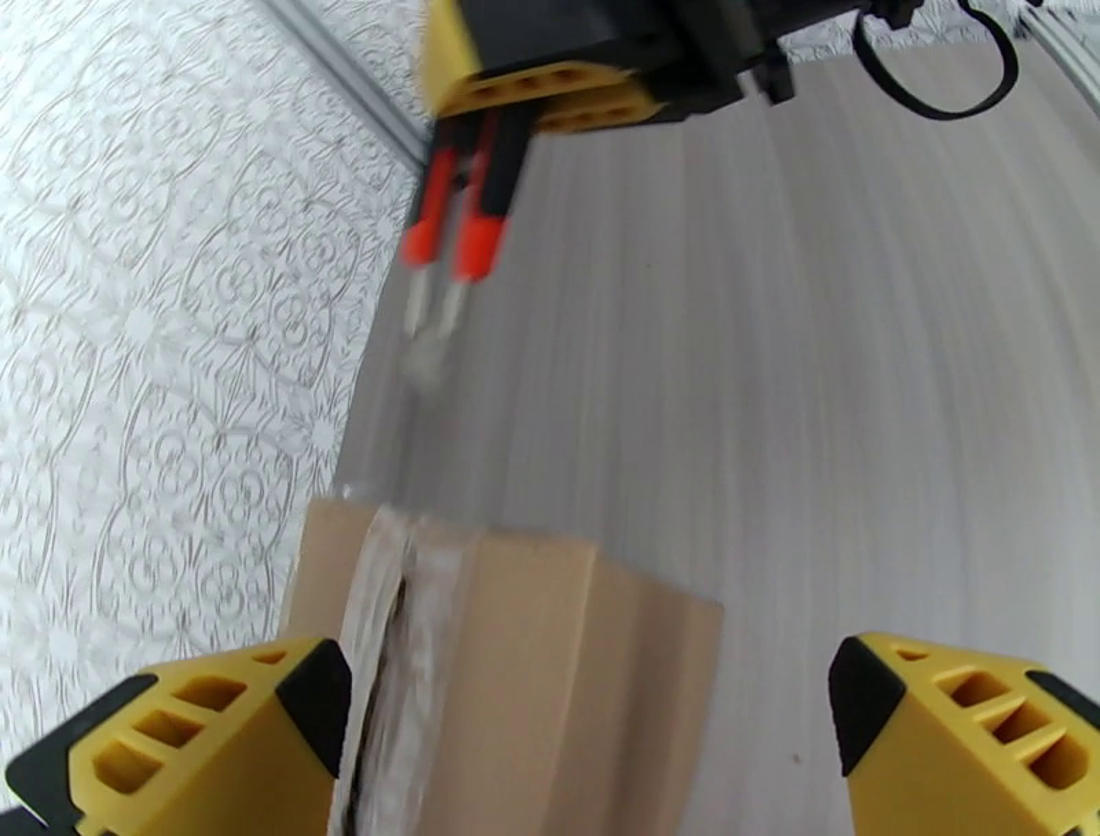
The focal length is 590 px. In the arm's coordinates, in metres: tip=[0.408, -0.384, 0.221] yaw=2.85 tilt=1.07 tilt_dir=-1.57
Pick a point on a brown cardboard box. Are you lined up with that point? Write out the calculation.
Brown cardboard box: pixel (567, 663)
Going straight down, the gripper lands at: (778, 683)
Offset right in the picture ≈ -0.036 m
Offset up in the picture ≈ 0.008 m
Picture right, in the arm's axes = (cos(yaw), sin(yaw)) = (cos(2.85), sin(2.85)) = (-0.958, 0.287)
Picture up, in the arm's axes = (-sin(yaw), cos(yaw)) = (-0.287, -0.958)
Move = offset right × picture right + offset up × picture up = -0.036 × (-0.958, 0.287) + 0.008 × (-0.287, -0.958) = (0.032, -0.018) m
New position = tip + move = (0.408, -0.384) + (0.032, -0.018) = (0.440, -0.402) m
Distance to move = √(0.032² + (-0.018)²) = 0.037 m
Lined up (within 0.02 m)? 0.037 ≥ 0.02, so no
